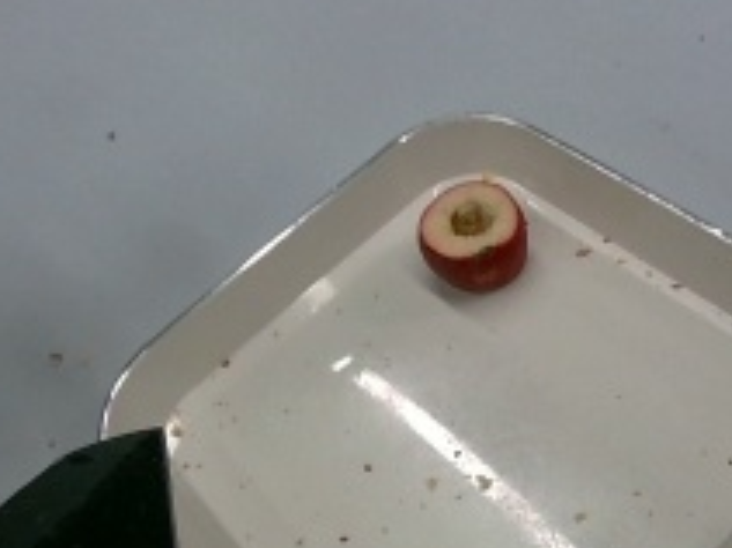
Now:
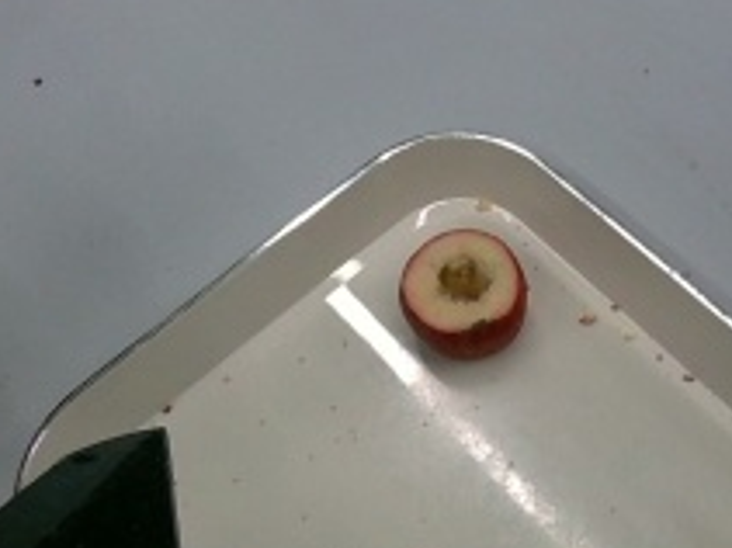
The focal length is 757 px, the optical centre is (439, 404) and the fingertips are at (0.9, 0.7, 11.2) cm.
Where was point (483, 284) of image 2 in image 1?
[488, 221]
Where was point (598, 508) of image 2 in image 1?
[605, 397]
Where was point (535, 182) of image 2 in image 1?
[529, 147]
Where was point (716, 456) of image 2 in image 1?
[707, 344]
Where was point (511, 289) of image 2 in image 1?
[512, 220]
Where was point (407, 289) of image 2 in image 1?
[424, 231]
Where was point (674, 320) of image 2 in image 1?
[659, 241]
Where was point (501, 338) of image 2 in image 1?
[507, 267]
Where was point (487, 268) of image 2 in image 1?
[490, 208]
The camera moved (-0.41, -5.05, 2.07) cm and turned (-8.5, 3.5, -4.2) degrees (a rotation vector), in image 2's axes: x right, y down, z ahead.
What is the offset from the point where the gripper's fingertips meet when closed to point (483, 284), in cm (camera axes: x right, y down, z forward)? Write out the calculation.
In image 1: (488, 221)
Lens distortion: small
Corrected for the turn = (488, 221) rotated by (8.5, -3.5, 4.2) degrees = (461, 100)
Disparity in y = 100 − 284 = -184 px
Pixels from centre = 100 − 404 = -304 px
Depth = (focal length × move down − pixels from centre × move ahead) ÷ disparity = (757 × (-5.05) − (-304) × 2.07) ÷ (-184) = (-3822.85 − (-629.28)) ÷ (-184) = -3193.57 ÷ (-184) = 17.4 cm
Right of the camera = (x − centre x) × depth ÷ focal length = (483 − 439) × 17.4 ÷ 757 = 1.0 cm
Down from the camera = (y − centre y) × depth ÷ focal length = (284 − 404) × 17.4 ÷ 757 = -2.8 cm
Offset = (right, down, depth) − fingertips = (1.0, -2.8, 17.4) − (0.9, 0.7, 11.2) = (0.1, -3.5, 6.2) cm
Is that point where the fingertips would close? no
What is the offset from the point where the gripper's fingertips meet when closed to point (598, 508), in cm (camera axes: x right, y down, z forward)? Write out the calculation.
In image 1: (605, 397)
Lens distortion: small
Corrected for the turn = (605, 397) rotated by (8.5, -3.5, 4.2) degrees = (563, 295)
Disparity in y = 295 − 508 = -213 px
Pixels from centre = 295 − 404 = -109 px
Depth = (focal length × move down − pixels from centre × move ahead) ÷ disparity = (757 × (-5.05) − (-109) × 2.07) ÷ (-213) = (-3822.85 − (-225.63)) ÷ (-213) = -3597.22 ÷ (-213) = 16.9 cm
Right of the camera = (x − centre x) × depth ÷ focal length = (598 − 439) × 16.9 ÷ 757 = 3.5 cm
Down from the camera = (y − centre y) × depth ÷ focal length = (508 − 404) × 16.9 ÷ 757 = 2.3 cm
Offset = (right, down, depth) − fingertips = (3.5, 2.3, 16.9) − (0.9, 0.7, 11.2) = (2.6, 1.6, 5.7) cm
Is that point where the fingertips would close? no
